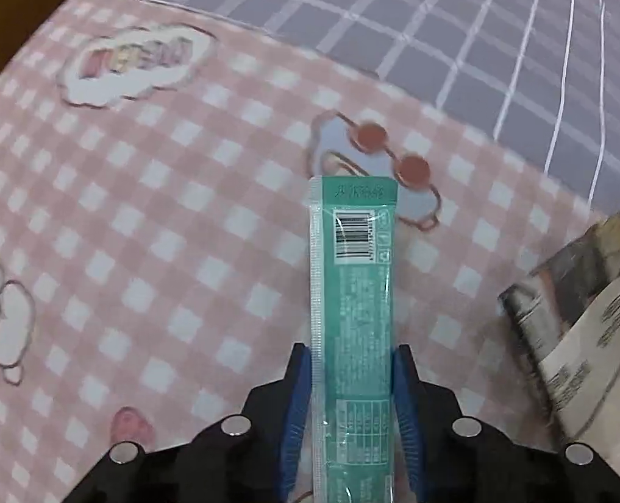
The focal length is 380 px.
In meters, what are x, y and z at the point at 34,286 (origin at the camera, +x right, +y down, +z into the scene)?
(-0.133, 0.015, 0.145)

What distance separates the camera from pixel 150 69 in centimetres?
17.3

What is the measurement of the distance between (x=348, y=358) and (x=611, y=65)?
291mm

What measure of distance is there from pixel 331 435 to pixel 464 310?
7.6 cm

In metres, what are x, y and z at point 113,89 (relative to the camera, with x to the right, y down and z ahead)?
(-0.108, -0.087, 0.170)

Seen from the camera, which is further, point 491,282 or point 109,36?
point 109,36

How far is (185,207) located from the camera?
0.155 m

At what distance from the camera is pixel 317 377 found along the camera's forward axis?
4.65 inches

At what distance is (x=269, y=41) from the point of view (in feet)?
0.584

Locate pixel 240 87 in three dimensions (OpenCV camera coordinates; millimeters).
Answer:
(-35, -80, 170)

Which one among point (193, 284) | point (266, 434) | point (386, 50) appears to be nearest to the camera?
point (266, 434)

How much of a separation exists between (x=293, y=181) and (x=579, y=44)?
9.51 inches

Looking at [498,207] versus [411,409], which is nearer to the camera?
[411,409]

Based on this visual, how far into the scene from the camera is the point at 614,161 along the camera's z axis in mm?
170

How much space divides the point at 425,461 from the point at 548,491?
1.15 inches

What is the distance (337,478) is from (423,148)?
14.3 centimetres

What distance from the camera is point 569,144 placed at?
170mm

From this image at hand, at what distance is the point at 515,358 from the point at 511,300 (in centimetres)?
3.7

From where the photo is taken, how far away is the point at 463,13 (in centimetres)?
19.1

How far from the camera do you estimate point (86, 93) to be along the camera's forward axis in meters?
0.169

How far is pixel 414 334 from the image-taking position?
145 millimetres

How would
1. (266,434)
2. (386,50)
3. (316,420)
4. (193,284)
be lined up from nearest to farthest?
1. (266,434)
2. (316,420)
3. (193,284)
4. (386,50)
